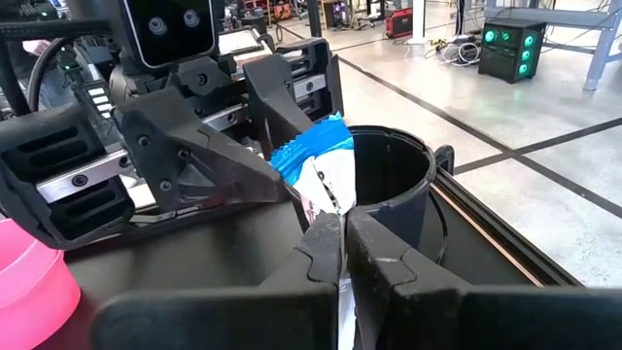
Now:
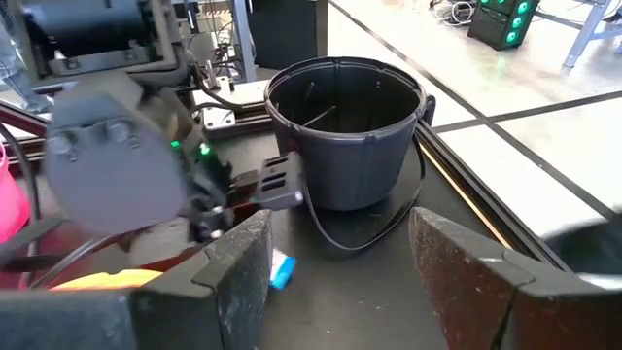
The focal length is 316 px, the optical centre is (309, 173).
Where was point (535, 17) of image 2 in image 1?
[543, 48]
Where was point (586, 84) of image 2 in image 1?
[613, 105]
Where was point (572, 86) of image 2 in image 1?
[599, 108]
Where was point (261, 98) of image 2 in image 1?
hidden
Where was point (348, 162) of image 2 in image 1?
hidden
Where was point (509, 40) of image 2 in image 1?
[521, 72]
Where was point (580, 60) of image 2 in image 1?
[601, 83]
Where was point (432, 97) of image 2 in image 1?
[449, 147]
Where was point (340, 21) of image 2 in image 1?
[352, 75]
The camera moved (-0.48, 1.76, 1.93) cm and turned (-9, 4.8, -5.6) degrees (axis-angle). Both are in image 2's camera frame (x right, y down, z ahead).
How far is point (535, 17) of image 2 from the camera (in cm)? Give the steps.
Same point in image 1: (543, 48)
Lens distortion: small
With the camera's turn undone = (543, 48) rotated by (9, -4.8, 5.6) degrees = (532, 19)
Parallax in x = 532 - 535 = -3 px, too small to triangulate
Depth ~ 337.3 cm
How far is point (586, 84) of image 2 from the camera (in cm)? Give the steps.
Same point in image 1: (613, 105)
Lens distortion: small
With the camera's turn undone = (613, 105) rotated by (9, -4.8, 5.6) degrees = (583, 86)
Parallax in x = 583 - 586 = -3 px, too small to triangulate
Depth ~ 236.9 cm
